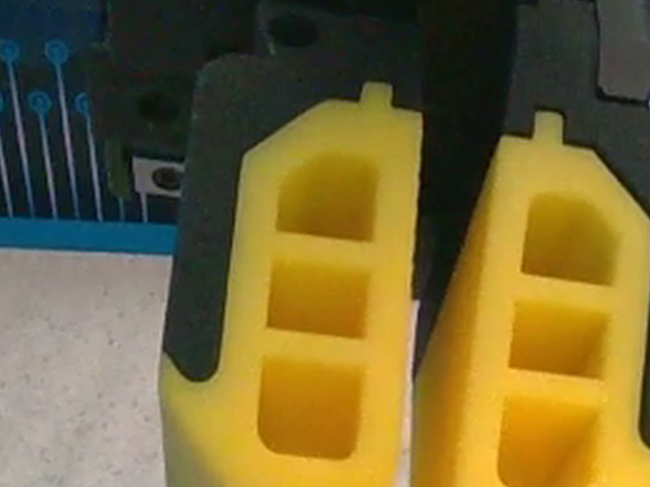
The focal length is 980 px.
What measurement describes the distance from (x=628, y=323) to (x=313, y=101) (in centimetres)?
4.3

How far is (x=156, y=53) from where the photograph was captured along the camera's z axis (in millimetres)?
135

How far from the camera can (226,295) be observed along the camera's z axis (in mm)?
103

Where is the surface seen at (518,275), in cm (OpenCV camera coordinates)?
(2.1, 0.4, 10.6)

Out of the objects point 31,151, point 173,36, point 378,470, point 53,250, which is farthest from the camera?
point 31,151

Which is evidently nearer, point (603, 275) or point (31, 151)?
point (603, 275)

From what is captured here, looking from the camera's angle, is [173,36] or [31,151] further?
[31,151]

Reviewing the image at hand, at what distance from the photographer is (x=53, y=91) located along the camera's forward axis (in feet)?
2.447

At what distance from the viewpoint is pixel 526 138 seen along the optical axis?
0.112 metres

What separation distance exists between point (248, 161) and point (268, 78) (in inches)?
0.42

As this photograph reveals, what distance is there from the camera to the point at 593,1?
12.0cm

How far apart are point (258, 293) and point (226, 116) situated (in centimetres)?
2.1

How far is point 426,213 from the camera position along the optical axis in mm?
151

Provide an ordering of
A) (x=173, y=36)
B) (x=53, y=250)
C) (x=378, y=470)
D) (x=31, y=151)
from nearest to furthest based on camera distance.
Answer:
(x=378, y=470) → (x=173, y=36) → (x=53, y=250) → (x=31, y=151)

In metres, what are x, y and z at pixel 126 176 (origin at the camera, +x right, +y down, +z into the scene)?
(-0.034, -0.011, 0.170)

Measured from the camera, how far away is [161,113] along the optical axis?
0.149m

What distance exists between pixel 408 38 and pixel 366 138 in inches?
0.63

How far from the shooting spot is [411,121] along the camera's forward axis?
0.111 meters

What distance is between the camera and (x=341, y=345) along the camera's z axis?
102 mm

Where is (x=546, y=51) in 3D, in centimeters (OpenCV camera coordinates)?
(2.6, -2.3, 11.6)

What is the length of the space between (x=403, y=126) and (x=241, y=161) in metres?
0.019
